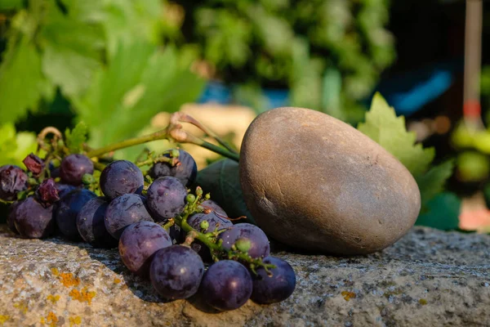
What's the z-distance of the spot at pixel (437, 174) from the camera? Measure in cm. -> 37.0
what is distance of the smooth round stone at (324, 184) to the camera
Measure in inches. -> 11.7
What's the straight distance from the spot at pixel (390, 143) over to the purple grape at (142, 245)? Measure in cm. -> 14.4
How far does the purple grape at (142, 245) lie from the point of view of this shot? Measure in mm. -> 269
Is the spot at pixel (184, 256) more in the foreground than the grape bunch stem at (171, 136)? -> yes
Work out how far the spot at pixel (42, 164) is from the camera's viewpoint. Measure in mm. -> 327
